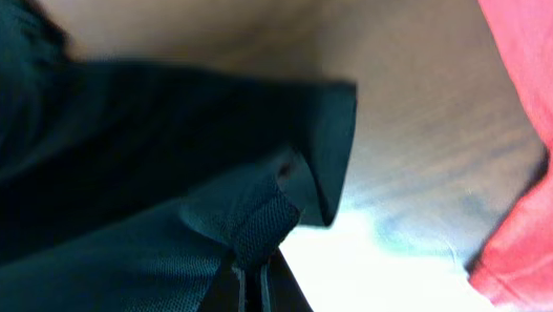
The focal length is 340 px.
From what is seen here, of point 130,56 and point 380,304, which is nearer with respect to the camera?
point 380,304

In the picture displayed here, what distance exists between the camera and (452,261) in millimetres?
298

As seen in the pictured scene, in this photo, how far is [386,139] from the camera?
29.8cm

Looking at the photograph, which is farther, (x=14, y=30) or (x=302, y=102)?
(x=14, y=30)

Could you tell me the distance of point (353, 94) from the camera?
0.984ft

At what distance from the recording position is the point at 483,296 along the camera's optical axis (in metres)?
0.296

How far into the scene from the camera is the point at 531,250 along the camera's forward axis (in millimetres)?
272

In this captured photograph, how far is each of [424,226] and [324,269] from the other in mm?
100

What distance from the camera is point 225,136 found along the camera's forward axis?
334 millimetres

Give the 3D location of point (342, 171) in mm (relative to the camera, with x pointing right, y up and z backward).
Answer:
(59, -14, -313)

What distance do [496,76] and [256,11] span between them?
20.5cm

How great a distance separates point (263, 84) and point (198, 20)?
95mm

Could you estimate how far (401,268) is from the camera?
31.2 centimetres

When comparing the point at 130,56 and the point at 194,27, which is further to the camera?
the point at 130,56

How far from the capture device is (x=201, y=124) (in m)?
0.340

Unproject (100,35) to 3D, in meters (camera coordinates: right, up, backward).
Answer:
(-0.202, 0.138, -0.372)

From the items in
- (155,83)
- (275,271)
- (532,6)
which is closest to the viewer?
(275,271)

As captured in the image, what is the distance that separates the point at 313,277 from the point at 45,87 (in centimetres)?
37.7

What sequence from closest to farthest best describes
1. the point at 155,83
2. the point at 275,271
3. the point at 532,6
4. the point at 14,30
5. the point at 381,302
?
the point at 275,271 → the point at 532,6 → the point at 381,302 → the point at 155,83 → the point at 14,30

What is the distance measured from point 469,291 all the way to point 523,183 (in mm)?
100

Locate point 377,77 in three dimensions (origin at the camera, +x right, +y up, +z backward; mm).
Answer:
(84, 67, -292)

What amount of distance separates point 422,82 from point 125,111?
0.295m

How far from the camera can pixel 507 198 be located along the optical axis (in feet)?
0.913
